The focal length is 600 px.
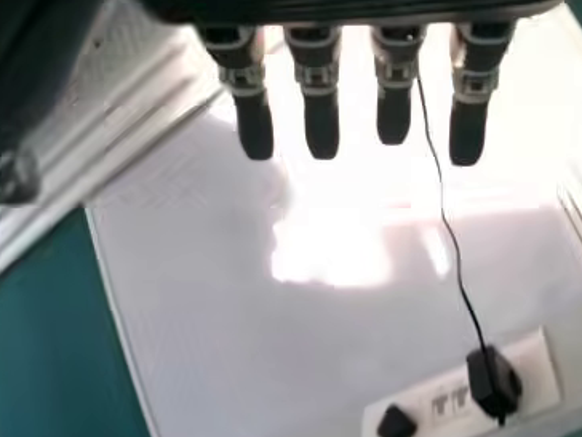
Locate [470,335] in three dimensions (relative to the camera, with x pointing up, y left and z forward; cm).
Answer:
(-13.3, -20.0, 65.1)

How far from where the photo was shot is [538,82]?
62.7cm

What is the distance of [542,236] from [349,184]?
0.247m

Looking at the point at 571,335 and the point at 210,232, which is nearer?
the point at 571,335

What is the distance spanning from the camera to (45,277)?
43.56 inches

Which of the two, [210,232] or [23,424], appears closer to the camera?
[210,232]

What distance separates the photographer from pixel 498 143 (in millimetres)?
652

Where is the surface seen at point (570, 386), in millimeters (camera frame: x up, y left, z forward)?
(-157, -252, 505)

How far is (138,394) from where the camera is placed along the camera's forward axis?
93.7 centimetres

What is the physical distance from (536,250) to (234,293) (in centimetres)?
41.1

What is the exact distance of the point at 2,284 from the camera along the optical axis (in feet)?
3.967

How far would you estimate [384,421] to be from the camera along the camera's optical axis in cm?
62.0

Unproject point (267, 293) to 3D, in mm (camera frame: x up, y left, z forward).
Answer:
(-101, 32, 800)

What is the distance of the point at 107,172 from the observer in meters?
0.998

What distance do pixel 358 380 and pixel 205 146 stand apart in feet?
1.308

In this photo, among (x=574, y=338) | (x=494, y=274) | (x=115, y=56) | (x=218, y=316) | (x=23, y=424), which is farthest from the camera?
(x=23, y=424)

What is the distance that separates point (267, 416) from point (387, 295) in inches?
9.36

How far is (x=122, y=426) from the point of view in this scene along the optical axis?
0.959m

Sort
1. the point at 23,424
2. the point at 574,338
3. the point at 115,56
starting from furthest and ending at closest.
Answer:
the point at 23,424 → the point at 115,56 → the point at 574,338

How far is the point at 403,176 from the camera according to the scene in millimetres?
712

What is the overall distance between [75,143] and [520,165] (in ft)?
2.519

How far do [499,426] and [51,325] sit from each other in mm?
852

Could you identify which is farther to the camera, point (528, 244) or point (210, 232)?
point (210, 232)
